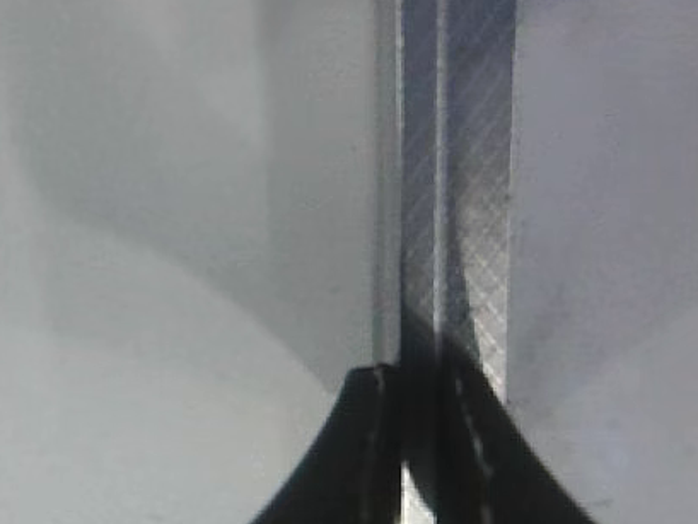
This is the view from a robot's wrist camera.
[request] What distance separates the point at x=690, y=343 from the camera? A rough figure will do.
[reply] Somewhere near 13 cm.
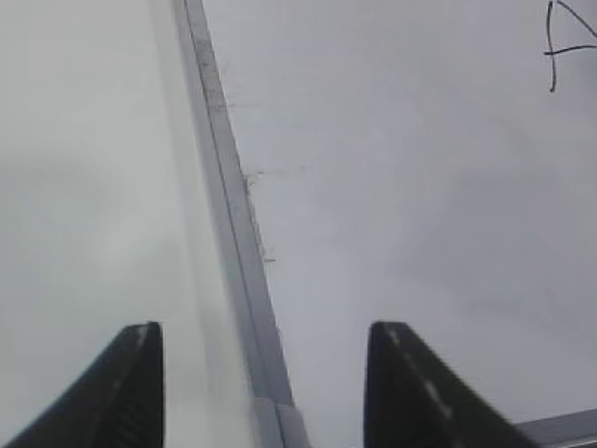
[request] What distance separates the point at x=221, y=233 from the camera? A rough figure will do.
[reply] Somewhere near 36 cm.
